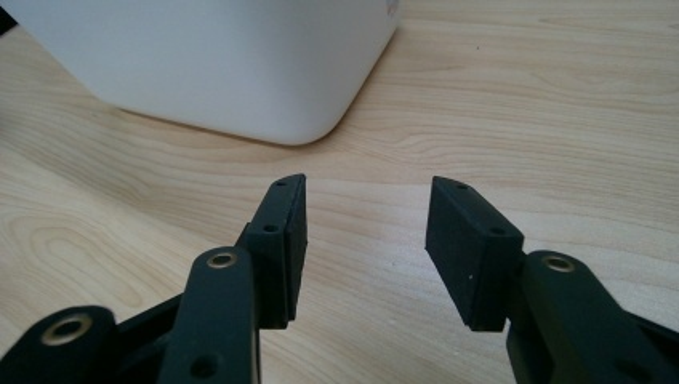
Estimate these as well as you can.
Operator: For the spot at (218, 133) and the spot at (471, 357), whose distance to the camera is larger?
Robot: The spot at (218, 133)
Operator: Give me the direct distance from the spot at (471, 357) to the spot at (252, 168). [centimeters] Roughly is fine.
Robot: 17 centimetres
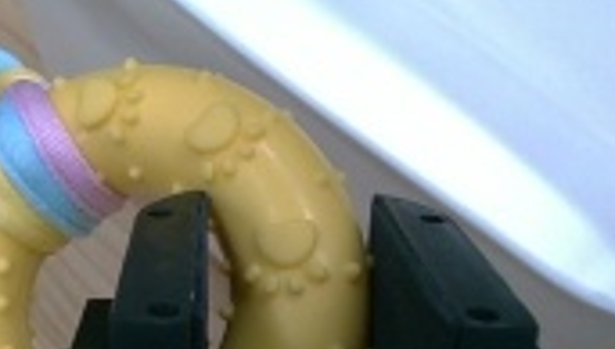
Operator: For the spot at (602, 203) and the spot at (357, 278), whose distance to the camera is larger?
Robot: The spot at (602, 203)
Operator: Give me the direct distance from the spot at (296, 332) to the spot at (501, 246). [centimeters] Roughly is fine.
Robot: 7 centimetres
